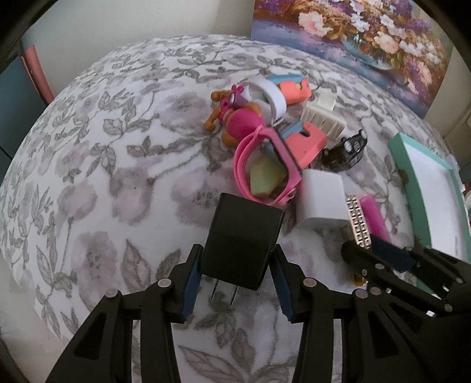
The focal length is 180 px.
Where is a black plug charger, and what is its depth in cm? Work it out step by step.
Pixel: (241, 239)
Endpoints: (227, 282), (253, 202)
Apparent size = sqrt((253 - 227)**2 + (282 - 202)**2) = 84 px
True size ~ 4.9 cm
Distance = focal length * true size / apparent size = 180 * 4.9 / 84 = 10.5 cm
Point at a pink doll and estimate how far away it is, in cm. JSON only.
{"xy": [238, 121], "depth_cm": 14.4}
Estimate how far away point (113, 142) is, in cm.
16.9
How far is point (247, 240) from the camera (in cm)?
10.0
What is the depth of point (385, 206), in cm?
15.4
